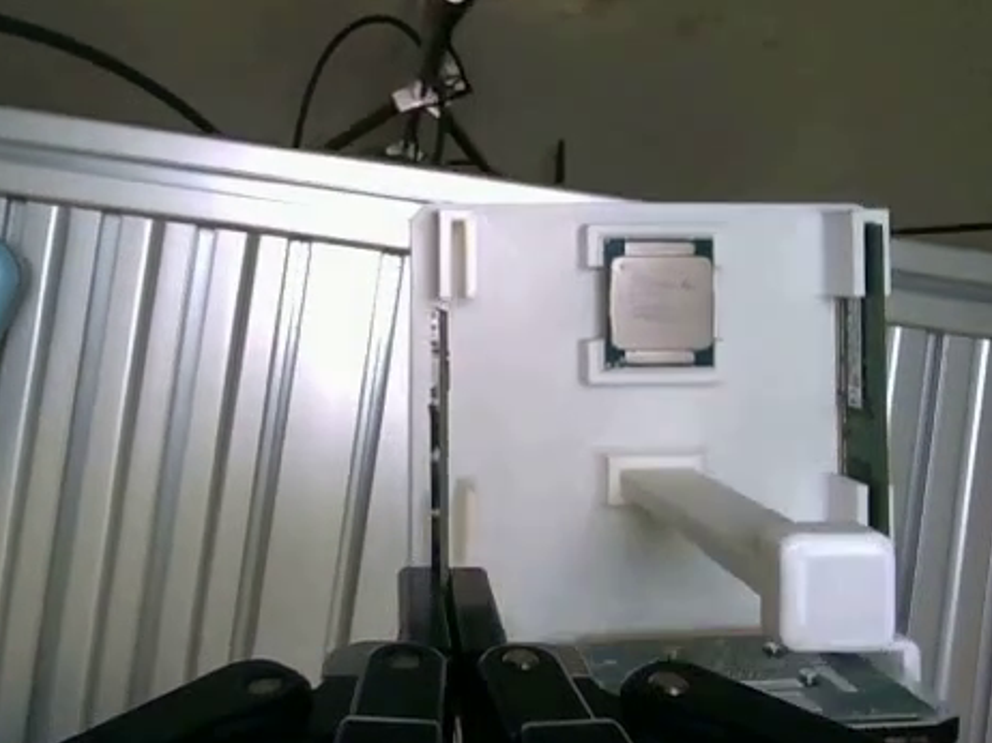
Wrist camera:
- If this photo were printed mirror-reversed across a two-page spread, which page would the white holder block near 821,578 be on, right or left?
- Left.
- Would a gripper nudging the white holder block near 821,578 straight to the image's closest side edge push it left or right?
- Right.
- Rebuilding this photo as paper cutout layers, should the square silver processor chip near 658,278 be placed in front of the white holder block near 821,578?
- No.
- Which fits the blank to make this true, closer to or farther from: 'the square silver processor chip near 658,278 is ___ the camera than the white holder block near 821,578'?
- Farther from.
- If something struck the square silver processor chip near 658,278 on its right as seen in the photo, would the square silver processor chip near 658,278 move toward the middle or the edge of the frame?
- The middle.
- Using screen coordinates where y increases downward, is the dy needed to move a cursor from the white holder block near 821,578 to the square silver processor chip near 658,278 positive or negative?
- Negative.
